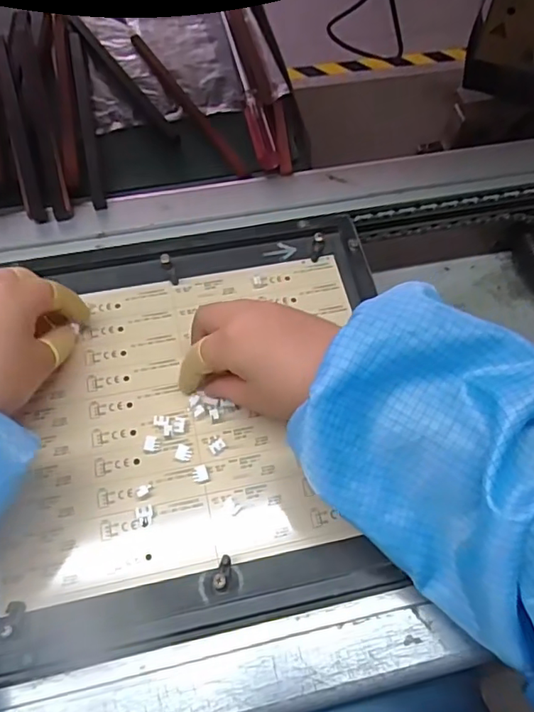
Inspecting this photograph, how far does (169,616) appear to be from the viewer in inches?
12.86

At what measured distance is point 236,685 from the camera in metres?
0.303

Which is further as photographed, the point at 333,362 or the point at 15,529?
the point at 15,529

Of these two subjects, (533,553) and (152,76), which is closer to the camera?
(533,553)

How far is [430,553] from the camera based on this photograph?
0.303m

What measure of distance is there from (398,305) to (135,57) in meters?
0.390

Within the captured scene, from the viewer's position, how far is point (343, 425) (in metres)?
0.282

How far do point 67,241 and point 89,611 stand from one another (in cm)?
26.3

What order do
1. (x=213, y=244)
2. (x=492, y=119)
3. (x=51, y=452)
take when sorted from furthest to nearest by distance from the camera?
(x=492, y=119)
(x=213, y=244)
(x=51, y=452)

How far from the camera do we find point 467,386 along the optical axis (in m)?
0.290

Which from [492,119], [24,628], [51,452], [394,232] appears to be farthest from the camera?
[492,119]

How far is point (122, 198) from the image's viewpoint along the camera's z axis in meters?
0.442

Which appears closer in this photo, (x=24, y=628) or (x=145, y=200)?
(x=24, y=628)

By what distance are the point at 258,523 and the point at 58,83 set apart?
0.404 m

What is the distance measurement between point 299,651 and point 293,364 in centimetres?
16.3

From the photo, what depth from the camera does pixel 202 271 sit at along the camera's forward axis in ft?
1.390

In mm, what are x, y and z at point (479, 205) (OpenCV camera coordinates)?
(184, -130, 476)

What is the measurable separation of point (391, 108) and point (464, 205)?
0.861 feet

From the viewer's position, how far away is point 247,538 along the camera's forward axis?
34.5 cm

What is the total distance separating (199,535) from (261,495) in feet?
0.152

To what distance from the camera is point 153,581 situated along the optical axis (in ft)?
1.093

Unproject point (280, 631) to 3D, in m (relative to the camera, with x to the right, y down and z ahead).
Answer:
(0.008, 0.160, 0.321)

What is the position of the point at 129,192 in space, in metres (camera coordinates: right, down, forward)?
(-0.111, -0.132, 0.446)
